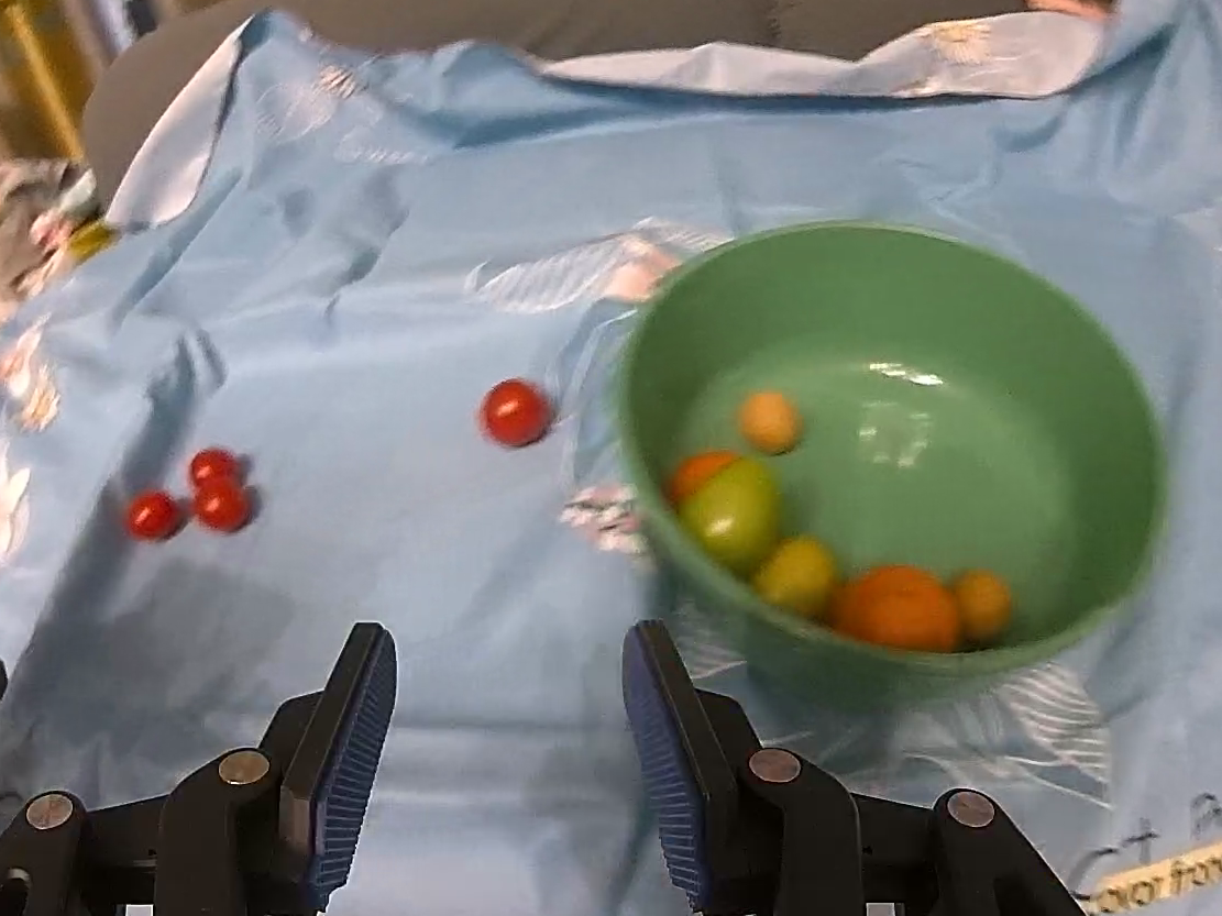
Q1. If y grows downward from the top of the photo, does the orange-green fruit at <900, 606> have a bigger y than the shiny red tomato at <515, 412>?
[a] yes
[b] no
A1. a

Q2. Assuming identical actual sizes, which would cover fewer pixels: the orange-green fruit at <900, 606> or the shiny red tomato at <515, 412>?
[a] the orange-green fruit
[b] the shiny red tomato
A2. b

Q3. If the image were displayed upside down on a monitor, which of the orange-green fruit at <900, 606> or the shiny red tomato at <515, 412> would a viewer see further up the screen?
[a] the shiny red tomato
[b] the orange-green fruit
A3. b

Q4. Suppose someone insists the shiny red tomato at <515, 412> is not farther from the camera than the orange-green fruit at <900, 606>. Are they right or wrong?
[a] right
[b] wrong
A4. b

